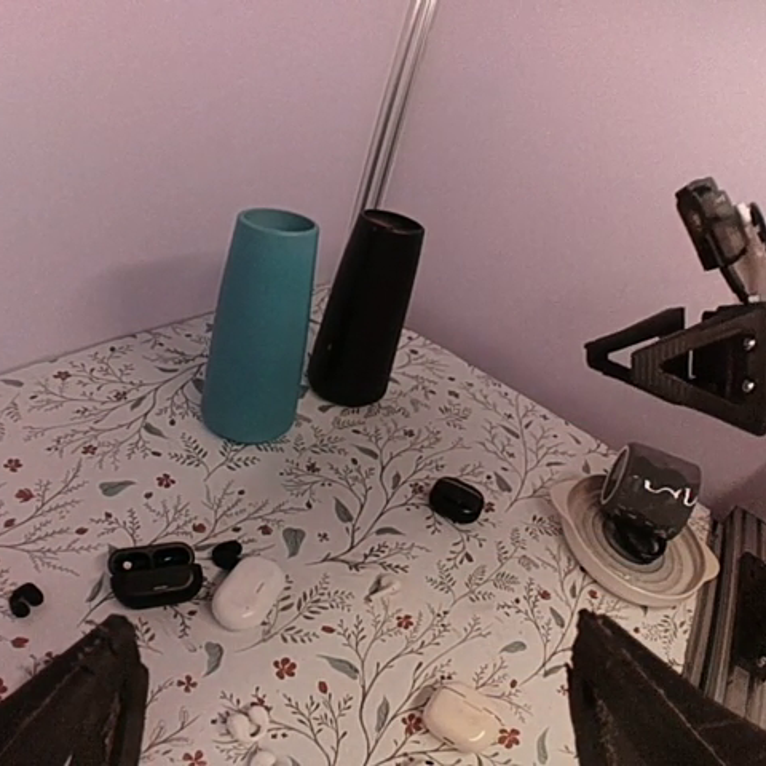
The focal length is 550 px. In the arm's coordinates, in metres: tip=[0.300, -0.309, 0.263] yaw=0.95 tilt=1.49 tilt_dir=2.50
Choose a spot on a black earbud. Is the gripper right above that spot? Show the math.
Black earbud: at (29, 597)
Going straight down, the gripper lands: below the image
Error right in the image ~ -0.170 m
Error up in the image ~ 0.136 m
Image right, in the arm's axes = (cos(yaw), sin(yaw)) = (cos(0.95), sin(0.95)) = (0.582, 0.813)
Image up, in the arm's axes = (-sin(yaw), cos(yaw)) = (-0.813, 0.582)
Move = error right * image right + error up * image up = -0.170 * (0.582, 0.813) + 0.136 * (-0.813, 0.582) = (-0.210, -0.059) m
New position = tip + move = (0.300, -0.309) + (-0.210, -0.059) = (0.090, -0.368) m
Distance to move = sqrt((-0.210)**2 + (-0.059)**2) = 0.218 m
Lined up (within 0.02 m)? 0.218 >= 0.02, so no
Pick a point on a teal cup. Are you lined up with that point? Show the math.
Teal cup: at (262, 311)
Going straight down, the gripper lands: below the image
Error right in the image ~ -0.055 m
Error up in the image ~ 0.365 m
Image right, in the arm's axes = (cos(yaw), sin(yaw)) = (cos(0.95), sin(0.95)) = (0.582, 0.813)
Image up, in the arm's axes = (-sin(yaw), cos(yaw)) = (-0.813, 0.582)
Move = error right * image right + error up * image up = -0.055 * (0.582, 0.813) + 0.365 * (-0.813, 0.582) = (-0.329, 0.168) m
New position = tip + move = (0.300, -0.309) + (-0.329, 0.168) = (-0.029, -0.141) m
Distance to move = sqrt((-0.329)**2 + 0.168**2) = 0.369 m
Lined up (within 0.02 m)? 0.369 >= 0.02, so no
